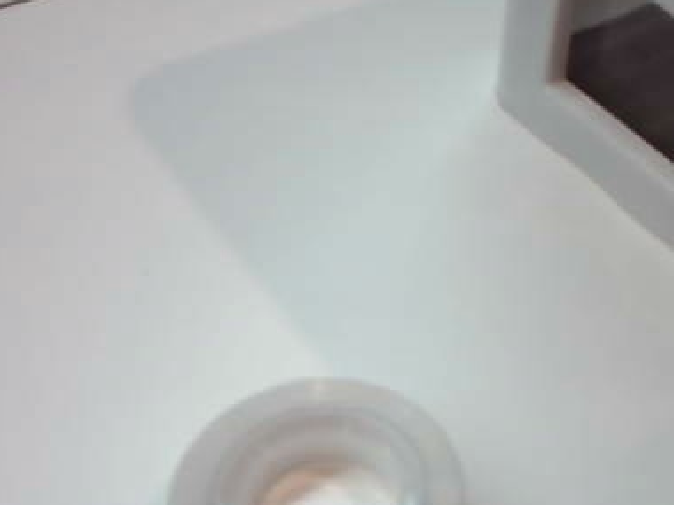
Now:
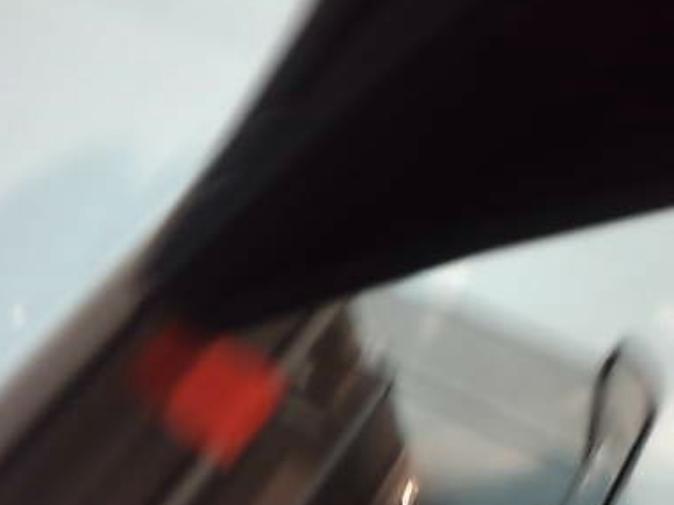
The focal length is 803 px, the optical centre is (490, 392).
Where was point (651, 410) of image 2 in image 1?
out of view
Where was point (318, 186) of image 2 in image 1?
moved
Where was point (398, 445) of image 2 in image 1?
out of view
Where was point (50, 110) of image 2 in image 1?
out of view
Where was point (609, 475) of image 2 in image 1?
out of view
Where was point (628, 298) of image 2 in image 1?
out of view
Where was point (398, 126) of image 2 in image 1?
moved
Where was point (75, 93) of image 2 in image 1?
out of view
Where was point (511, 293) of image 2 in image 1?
out of view
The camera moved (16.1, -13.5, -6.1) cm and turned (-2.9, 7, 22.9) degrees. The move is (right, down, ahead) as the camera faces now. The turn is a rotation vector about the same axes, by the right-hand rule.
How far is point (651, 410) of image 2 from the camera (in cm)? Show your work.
Same point in image 1: out of view, so can't triangulate
Estimated depth ≈ 29.6 cm
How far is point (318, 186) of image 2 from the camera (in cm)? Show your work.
Same point in image 1: it moved, so can't triangulate
Estimated depth ≈ 10.0 cm
